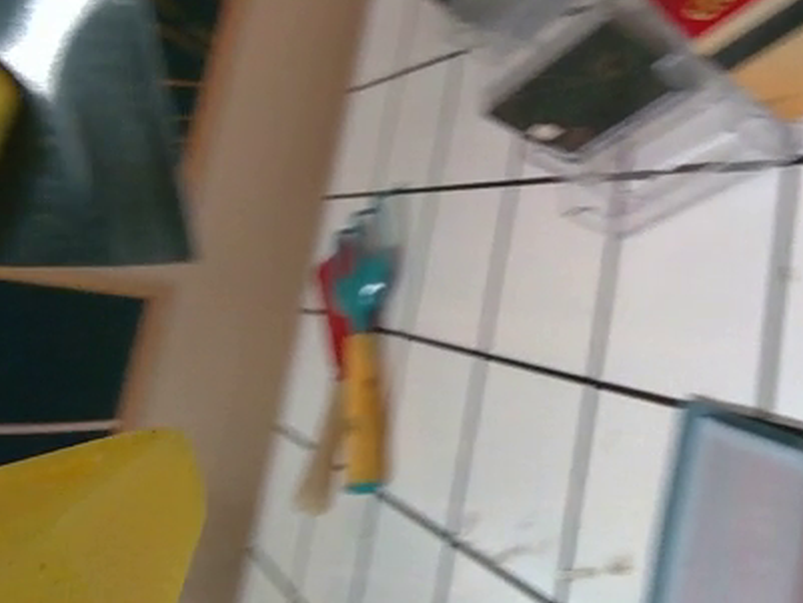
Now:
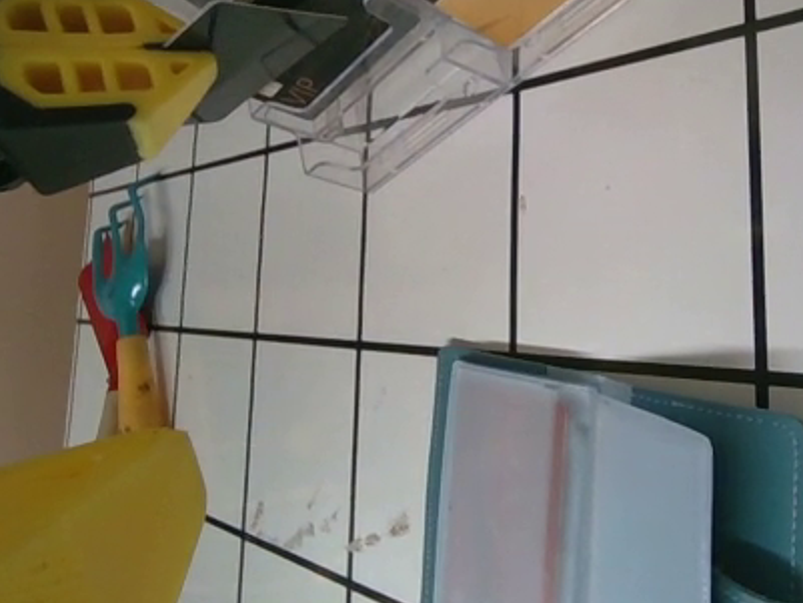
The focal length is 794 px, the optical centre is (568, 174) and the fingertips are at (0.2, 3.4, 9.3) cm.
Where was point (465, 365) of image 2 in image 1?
[713, 423]
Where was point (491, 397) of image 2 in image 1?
[741, 461]
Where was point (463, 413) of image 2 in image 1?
[707, 471]
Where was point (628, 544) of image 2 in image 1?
out of view
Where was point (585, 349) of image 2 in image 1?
out of view
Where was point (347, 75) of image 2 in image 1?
[621, 128]
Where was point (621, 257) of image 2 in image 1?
out of view
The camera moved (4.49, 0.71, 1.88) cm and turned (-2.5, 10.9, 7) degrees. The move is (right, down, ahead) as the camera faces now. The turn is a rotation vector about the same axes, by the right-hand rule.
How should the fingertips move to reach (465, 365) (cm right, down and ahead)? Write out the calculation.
Same point in image 1: (713, 423)
Lens distortion: small
With the camera's turn undone = (713, 423) rotated by (2.5, -10.9, -7) degrees = (586, 371)
Shift in x = 586 - 465 = 121 px
Pixels from centre = 586 - 568 = 18 px
Depth = (focal length * move right - pixels from centre * move ahead) / shift = (794 * 4.49 - 18 * 1.88) / 121 = (3565.06 - 33.84) / 121 = 3531.22 / 121 = 29.2 cm
Right of the camera = (x - centre x) * depth / focal length = (465 - 568) * 29.2 / 794 = -3.8 cm
Down from the camera = (y - centre y) * depth / focal length = (365 - 174) * 29.2 / 794 = 7.0 cm
Offset = (right, down, depth) - fingertips = (-3.8, 7.0, 29.2) - (0.2, 3.4, 9.3) = (-4.0, 3.6, 19.9) cm
Between the fingers? no
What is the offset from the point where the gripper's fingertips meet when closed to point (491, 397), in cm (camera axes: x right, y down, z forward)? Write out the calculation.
Same point in image 1: (741, 461)
Lens distortion: small
With the camera's turn undone = (741, 461) rotated by (2.5, -10.9, -7) degrees = (616, 402)
Shift in x = 616 - 491 = 125 px
Pixels from centre = 616 - 568 = 48 px
Depth = (focal length * move right - pixels from centre * move ahead) / shift = (794 * 4.49 - 48 * 1.88) / 125 = (3565.06 - 90.24) / 125 = 3474.82 / 125 = 27.8 cm
Right of the camera = (x - centre x) * depth / focal length = (491 - 568) * 27.8 / 794 = -2.7 cm
Down from the camera = (y - centre y) * depth / focal length = (397 - 174) * 27.8 / 794 = 7.8 cm
Offset = (right, down, depth) - fingertips = (-2.7, 7.8, 27.8) - (0.2, 3.4, 9.3) = (-2.9, 4.4, 18.5) cm
Between the fingers? no
